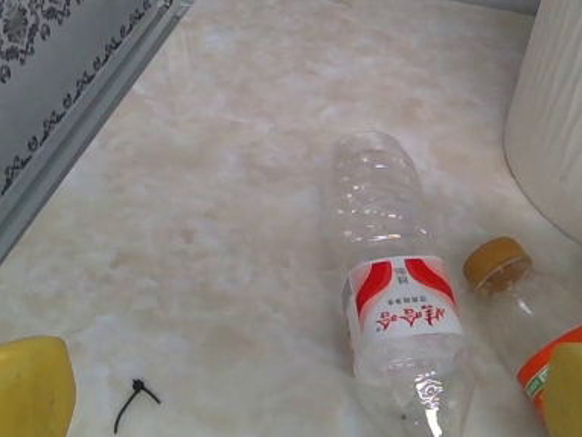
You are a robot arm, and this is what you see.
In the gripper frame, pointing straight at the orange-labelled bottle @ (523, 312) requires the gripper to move down.
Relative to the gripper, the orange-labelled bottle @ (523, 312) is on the right.
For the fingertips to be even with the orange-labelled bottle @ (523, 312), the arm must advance 205 millimeters.
